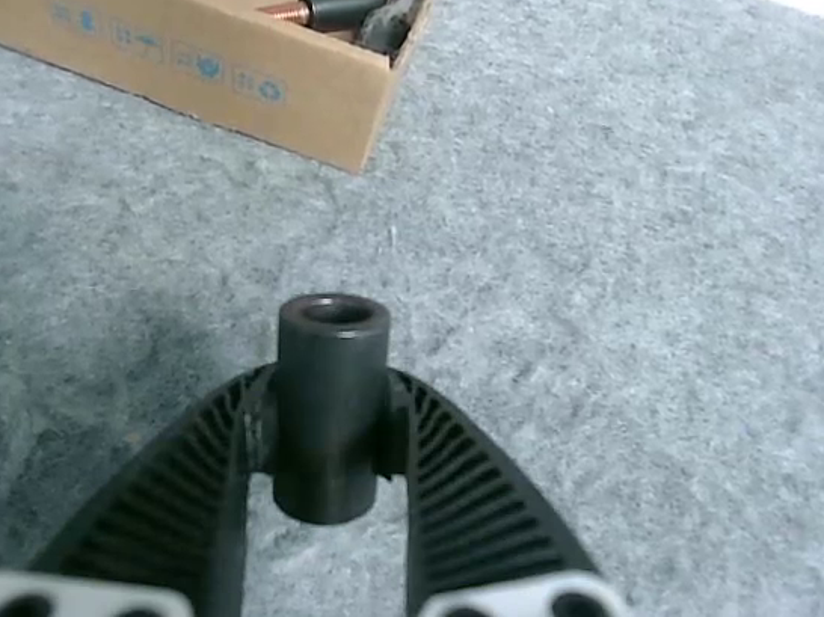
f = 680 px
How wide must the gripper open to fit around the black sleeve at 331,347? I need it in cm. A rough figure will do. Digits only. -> 2
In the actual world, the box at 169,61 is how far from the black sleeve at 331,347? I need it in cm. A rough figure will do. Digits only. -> 16
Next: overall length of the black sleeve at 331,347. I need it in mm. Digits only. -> 40
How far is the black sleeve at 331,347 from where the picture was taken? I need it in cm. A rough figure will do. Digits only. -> 11
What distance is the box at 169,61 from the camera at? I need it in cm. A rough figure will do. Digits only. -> 23
